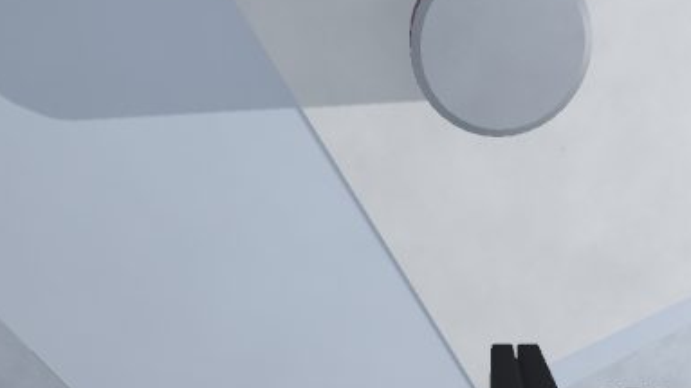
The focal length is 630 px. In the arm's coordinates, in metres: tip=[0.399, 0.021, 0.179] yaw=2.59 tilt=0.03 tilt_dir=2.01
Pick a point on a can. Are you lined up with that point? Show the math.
Can: at (500, 40)
Spot straight below the gripper: (445, 127)
Offset right in the image: about 0.016 m
Offset up in the image: about 0.057 m
Image right, in the arm's axes = (cos(yaw), sin(yaw)) = (cos(2.59), sin(2.59)) = (-0.852, 0.524)
Image up, in the arm's axes = (-sin(yaw), cos(yaw)) = (-0.524, -0.852)
Move = offset right * image right + offset up * image up = 0.016 * (-0.852, 0.524) + 0.057 * (-0.524, -0.852) = (-0.044, -0.040) m
New position = tip + move = (0.399, 0.021) + (-0.044, -0.040) = (0.355, -0.019) m
Distance to move = sqrt((-0.044)^2 + (-0.040)^2) = 0.059 m
Lined up (within 0.02 m)? 0.059 >= 0.02, so no
